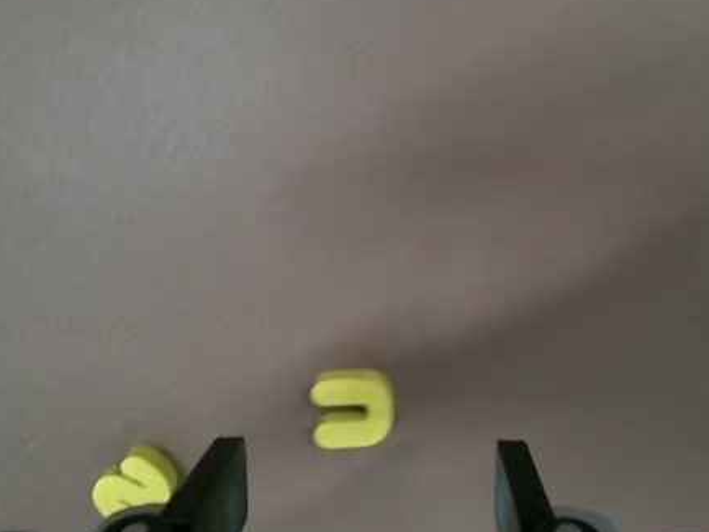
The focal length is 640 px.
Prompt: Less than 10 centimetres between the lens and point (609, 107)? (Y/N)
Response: N

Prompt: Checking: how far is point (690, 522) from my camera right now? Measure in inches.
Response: 8.2

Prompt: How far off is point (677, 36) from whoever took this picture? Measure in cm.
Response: 17.2

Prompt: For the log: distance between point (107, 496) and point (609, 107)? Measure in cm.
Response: 19.7

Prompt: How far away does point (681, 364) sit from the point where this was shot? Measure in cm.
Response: 19.6

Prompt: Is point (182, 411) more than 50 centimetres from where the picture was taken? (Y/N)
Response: N

